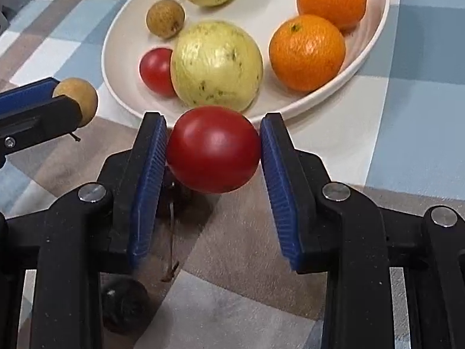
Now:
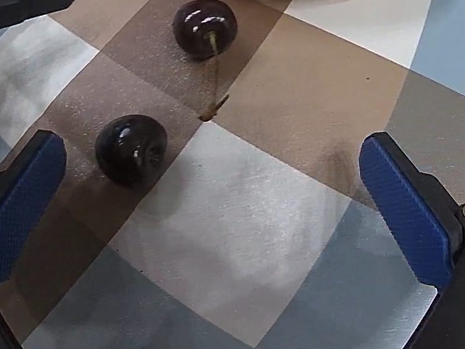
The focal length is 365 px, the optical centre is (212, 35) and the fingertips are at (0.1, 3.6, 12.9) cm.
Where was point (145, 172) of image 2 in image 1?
[128, 324]
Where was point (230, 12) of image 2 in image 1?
[176, 179]
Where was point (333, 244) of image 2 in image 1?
out of view
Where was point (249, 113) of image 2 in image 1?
[216, 259]
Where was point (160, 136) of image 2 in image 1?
[140, 293]
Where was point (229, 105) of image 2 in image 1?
[195, 257]
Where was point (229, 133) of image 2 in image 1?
[201, 280]
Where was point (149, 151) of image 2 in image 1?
[126, 308]
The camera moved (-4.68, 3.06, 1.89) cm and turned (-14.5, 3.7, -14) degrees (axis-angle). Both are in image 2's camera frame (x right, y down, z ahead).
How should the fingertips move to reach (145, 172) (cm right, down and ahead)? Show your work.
Match in image 1: (128, 324)
Lens distortion: too large to triangulate
Depth by eye: about 13.0 cm
Right of the camera: about -2.6 cm
Down from the camera: about 5.2 cm
From the fingertips = (right, down, depth) - fingertips = (-2.6, 5.2, 13.0) - (0.1, 3.6, 12.9) = (-2.7, 1.6, 0.1) cm
Between the fingers? maybe
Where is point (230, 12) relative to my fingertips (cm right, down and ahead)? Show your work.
Match in image 1: (176, 179)
Lens distortion: small
With the camera's turn undone = (176, 179) rotated by (14.5, -3.7, 14) degrees = (134, 67)
Disparity in x = 134 - 230 = -96 px
Pixels from centre = 134 - 212 = -78 px
Depth = (focal length * move right - pixels from centre * move ahead) / disparity = (365 * (-4.68) - (-78) * 1.89) / (-96) = (-1708.2 - (-147.42)) / (-96) = -1560.78 / (-96) = 16.3 cm
Right of the camera = (x - centre x) * depth / focal length = (230 - 212) * 16.3 / 365 = 0.8 cm
Down from the camera = (y - centre y) * depth / focal length = (12 - 35) * 16.3 / 365 = -1.0 cm
From the fingertips = (right, down, depth) - fingertips = (0.8, -1.0, 16.3) - (0.1, 3.6, 12.9) = (0.7, -4.6, 3.4) cm
Between the fingers? no
